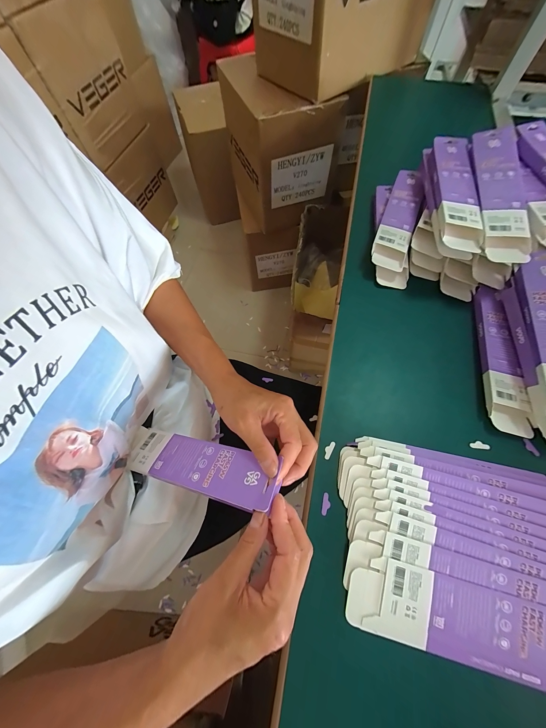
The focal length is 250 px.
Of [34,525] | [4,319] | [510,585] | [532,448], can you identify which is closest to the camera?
[4,319]

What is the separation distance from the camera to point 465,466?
0.28 meters

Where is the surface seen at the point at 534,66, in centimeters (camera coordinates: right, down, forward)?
(66.4, -75.8, 62.9)

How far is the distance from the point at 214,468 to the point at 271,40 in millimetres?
1060

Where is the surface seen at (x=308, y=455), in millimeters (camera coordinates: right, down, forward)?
(36, 93, 251)

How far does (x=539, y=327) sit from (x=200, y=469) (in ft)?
1.40

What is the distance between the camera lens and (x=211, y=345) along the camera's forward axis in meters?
0.31

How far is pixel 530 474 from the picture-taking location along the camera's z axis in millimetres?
278

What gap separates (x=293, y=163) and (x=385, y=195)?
48.7 cm

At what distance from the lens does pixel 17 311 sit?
15.0 centimetres

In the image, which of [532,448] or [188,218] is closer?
[532,448]

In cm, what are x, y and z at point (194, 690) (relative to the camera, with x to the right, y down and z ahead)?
(-5.3, 22.0, 16.7)

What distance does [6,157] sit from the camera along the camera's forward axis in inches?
6.02

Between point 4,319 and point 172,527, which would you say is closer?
point 4,319

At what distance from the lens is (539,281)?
311 millimetres

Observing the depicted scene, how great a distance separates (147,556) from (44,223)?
385 mm

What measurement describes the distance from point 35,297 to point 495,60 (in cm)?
120.0

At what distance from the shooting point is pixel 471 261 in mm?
356

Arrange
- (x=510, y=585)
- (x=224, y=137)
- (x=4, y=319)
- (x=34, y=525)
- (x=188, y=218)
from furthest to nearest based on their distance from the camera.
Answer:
1. (x=188, y=218)
2. (x=224, y=137)
3. (x=510, y=585)
4. (x=34, y=525)
5. (x=4, y=319)

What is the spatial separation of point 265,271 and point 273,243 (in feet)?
0.51

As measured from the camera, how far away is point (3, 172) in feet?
0.50

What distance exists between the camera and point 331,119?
0.73m
